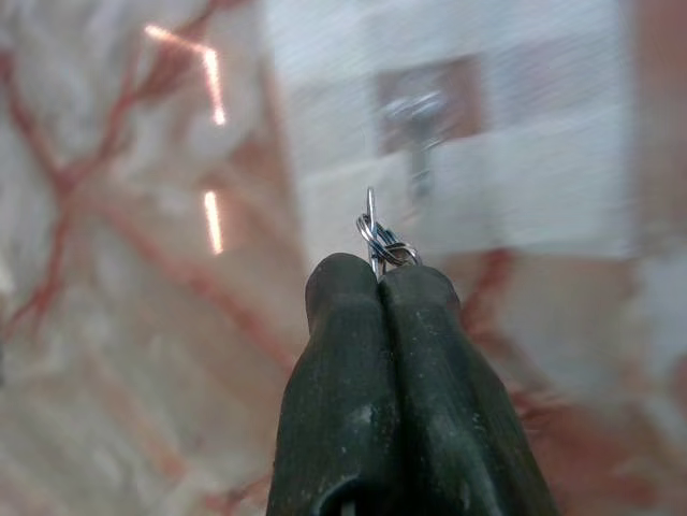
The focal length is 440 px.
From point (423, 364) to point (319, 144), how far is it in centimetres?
9.7

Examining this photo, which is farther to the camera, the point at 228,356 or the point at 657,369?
the point at 228,356

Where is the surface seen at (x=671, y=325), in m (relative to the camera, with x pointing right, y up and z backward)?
(0.089, -0.019, -0.119)

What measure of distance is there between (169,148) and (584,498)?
19.3 centimetres

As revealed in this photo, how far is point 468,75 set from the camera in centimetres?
11.9

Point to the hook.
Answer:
[419,124]

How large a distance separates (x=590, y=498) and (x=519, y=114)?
12.7 centimetres

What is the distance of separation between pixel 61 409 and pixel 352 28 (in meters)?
0.270

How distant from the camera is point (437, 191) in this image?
131 mm

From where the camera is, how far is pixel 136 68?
0.161 meters

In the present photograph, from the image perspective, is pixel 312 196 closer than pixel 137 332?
Yes

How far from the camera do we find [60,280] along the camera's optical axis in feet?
0.723

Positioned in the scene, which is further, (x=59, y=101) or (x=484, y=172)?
(x=59, y=101)

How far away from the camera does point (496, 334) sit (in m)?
0.139

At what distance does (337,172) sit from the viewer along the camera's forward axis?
14.2cm

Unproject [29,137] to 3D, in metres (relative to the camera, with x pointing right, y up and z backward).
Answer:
(-0.145, 0.054, -0.196)

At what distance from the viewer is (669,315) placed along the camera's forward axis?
0.119 m

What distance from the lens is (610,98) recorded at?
0.109 meters

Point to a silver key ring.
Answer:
(381,243)
